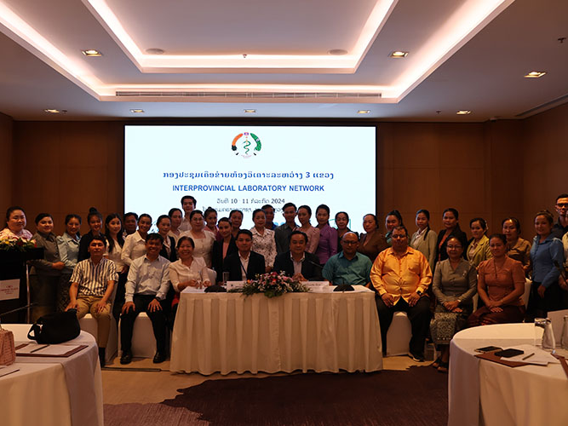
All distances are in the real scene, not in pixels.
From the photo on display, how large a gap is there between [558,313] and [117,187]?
288 inches

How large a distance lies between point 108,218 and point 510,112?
20.5 feet

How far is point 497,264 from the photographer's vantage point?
15.5 feet

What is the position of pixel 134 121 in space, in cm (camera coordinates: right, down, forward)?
(-251, -154, 845)

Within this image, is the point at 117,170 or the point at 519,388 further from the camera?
the point at 117,170

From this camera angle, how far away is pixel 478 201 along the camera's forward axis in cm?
877

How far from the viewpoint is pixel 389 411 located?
11.9ft

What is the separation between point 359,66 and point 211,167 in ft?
10.4

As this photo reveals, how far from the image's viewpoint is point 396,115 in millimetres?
8193

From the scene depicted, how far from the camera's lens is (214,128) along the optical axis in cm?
837

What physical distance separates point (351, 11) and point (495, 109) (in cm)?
376

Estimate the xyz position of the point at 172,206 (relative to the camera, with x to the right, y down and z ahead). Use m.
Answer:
(-1.85, -0.11, 8.30)

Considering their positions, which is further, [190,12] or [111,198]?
[111,198]

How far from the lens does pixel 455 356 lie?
2700mm

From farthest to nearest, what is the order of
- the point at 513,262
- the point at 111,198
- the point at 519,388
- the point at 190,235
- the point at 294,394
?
the point at 111,198, the point at 190,235, the point at 513,262, the point at 294,394, the point at 519,388

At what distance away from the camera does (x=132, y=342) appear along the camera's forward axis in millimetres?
5128

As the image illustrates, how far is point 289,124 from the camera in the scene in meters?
8.38

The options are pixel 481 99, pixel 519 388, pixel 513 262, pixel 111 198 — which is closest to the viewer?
pixel 519 388

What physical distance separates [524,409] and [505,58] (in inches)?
163

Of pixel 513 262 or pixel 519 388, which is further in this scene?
pixel 513 262

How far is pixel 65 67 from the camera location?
6131mm

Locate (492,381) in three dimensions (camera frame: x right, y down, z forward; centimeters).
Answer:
(97, 78, 235)

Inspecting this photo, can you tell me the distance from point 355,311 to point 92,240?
108 inches
